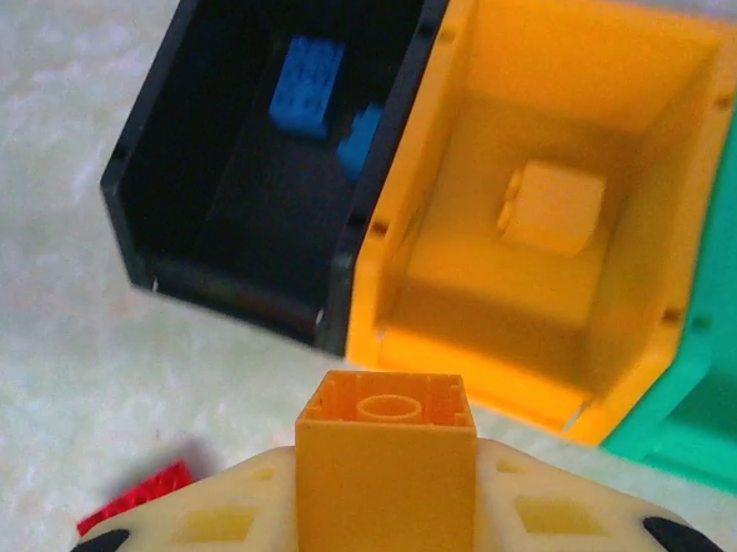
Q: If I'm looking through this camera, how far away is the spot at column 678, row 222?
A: Roughly 0.181m
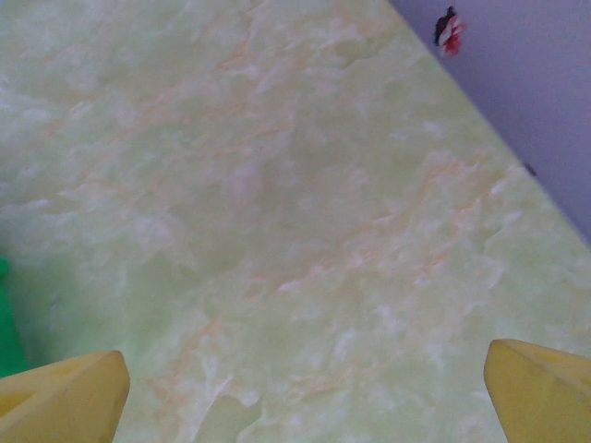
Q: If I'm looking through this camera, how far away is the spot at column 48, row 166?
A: Roughly 0.283m
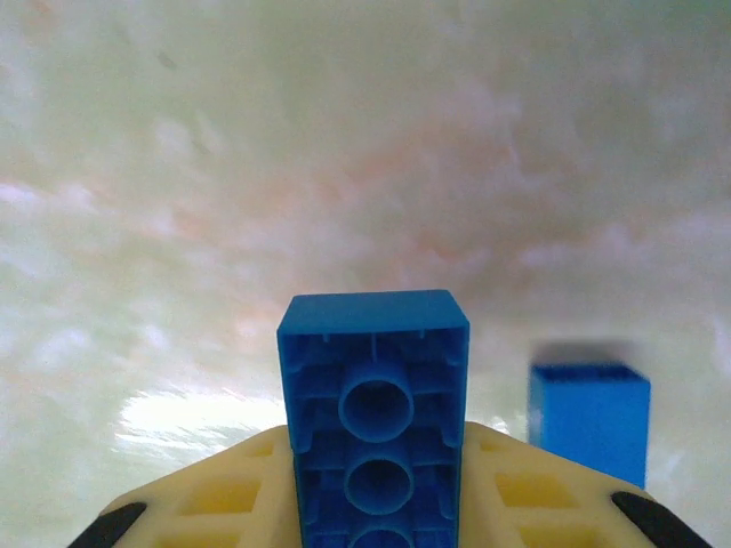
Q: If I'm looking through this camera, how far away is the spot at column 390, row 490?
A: Roughly 0.081m
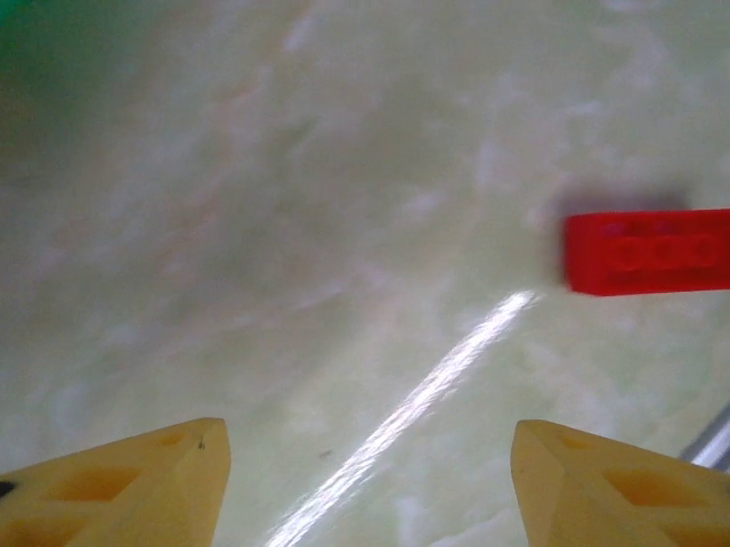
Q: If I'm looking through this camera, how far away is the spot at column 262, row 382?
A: Roughly 0.177m
